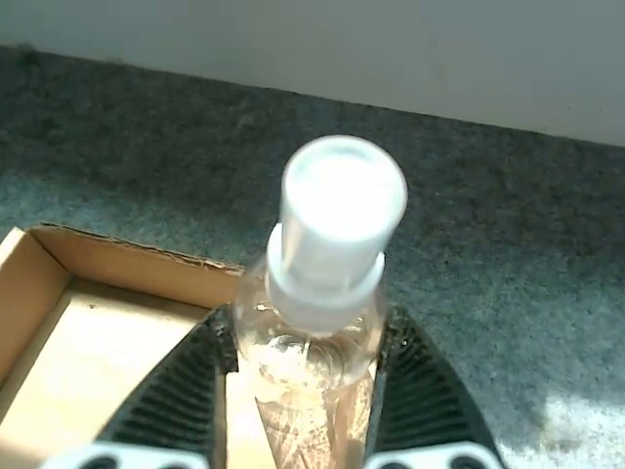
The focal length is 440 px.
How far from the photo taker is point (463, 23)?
9.04 inches

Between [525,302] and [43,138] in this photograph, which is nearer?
[525,302]

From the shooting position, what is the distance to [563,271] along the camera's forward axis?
230 millimetres

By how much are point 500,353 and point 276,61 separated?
0.206 meters

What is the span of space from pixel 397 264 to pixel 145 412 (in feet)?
0.532

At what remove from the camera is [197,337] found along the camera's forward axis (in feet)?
0.354

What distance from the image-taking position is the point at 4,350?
0.175m

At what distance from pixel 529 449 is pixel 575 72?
0.195 meters

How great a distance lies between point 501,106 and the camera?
269 millimetres

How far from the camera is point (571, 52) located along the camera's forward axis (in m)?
0.232

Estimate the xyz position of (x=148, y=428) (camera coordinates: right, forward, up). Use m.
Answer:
(-0.032, 0.080, -0.035)

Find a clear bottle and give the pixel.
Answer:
[310,338]

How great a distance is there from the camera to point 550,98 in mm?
258

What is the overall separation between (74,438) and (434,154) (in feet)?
0.752

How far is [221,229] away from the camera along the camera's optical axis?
0.232 m

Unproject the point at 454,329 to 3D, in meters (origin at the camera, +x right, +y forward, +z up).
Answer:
(0.063, 0.211, -0.045)

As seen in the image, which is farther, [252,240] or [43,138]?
[43,138]

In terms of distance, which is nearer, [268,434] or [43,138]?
[268,434]
